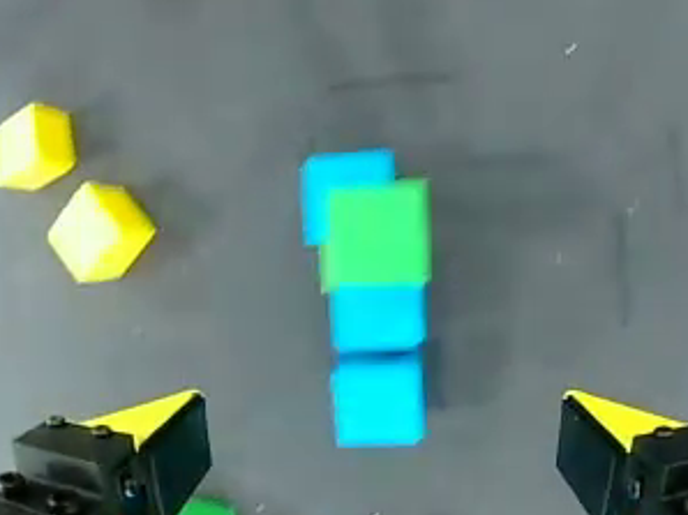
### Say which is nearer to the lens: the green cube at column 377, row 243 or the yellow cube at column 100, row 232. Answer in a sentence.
Of the green cube at column 377, row 243 and the yellow cube at column 100, row 232, the camera is closer to the green cube.

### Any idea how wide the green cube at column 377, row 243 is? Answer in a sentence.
Side to side, the width of the green cube at column 377, row 243 is about 0.029 m.

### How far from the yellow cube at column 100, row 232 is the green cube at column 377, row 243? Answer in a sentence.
Going straight from the green cube at column 377, row 243 to the yellow cube at column 100, row 232 covers 0.122 m.

